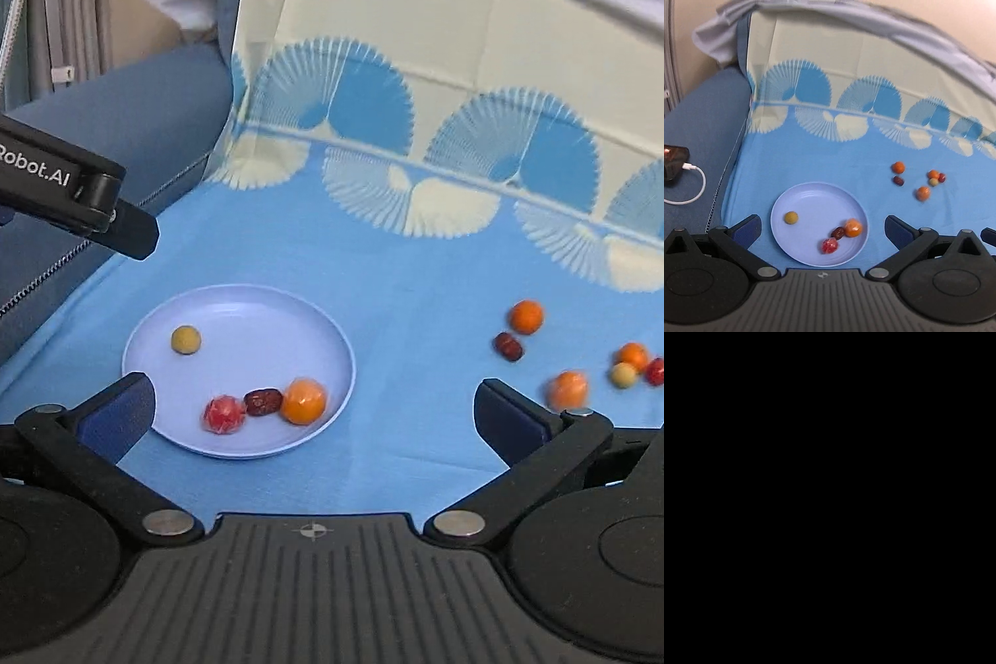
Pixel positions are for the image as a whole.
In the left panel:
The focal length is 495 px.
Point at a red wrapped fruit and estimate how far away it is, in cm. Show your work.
Position in the image: (223, 414)
Edges: (205, 406), (242, 424)
Size in pixels = sqrt((242 - 205)^2 + (424 - 406)^2) = 41 px
Real size ≈ 3.1 cm
Depth = focal length * real size / size in pixels = 495 * 3.1 / 41 = 37.4 cm
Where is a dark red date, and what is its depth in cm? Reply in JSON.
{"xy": [261, 401], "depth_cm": 37.9}
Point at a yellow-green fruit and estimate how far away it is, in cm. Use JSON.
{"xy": [186, 340], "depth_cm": 42.8}
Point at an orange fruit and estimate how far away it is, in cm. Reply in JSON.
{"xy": [304, 401], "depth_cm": 37.3}
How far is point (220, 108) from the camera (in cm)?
72.4
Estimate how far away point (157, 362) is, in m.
0.417
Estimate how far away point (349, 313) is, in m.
0.513
